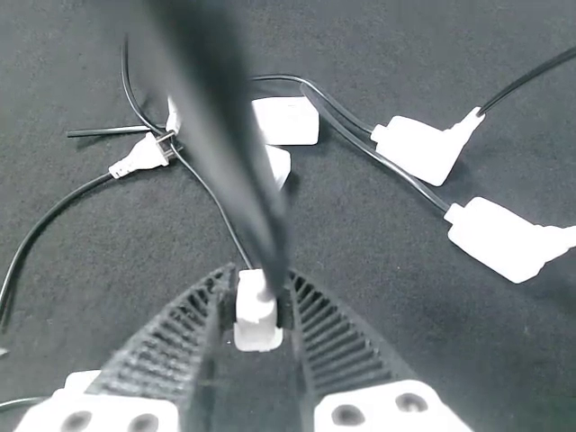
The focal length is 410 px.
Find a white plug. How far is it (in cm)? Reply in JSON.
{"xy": [254, 325], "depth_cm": 12.0}
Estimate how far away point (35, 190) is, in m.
0.292
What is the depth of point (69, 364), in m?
0.239
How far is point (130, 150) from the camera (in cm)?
29.8
